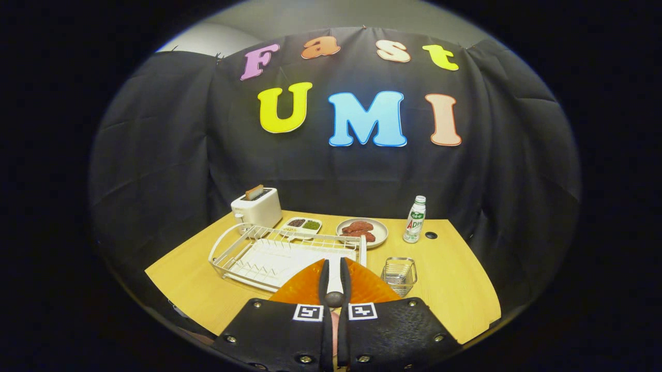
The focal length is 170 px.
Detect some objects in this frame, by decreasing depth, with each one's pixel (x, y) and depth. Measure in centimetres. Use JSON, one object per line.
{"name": "yellow letter U", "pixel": [269, 120], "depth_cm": 77.6}
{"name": "brown meat piece", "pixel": [359, 225], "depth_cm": 69.5}
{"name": "blue letter M", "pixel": [384, 112], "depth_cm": 66.8}
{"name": "white plate", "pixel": [380, 232], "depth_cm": 66.0}
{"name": "white toaster", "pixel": [265, 210], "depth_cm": 65.5}
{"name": "pink letter I", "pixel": [445, 134], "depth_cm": 63.3}
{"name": "white bottle", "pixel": [416, 218], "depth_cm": 53.8}
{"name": "white dish rack", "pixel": [263, 258], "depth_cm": 49.2}
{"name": "metal wire basket", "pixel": [400, 273], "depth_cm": 39.0}

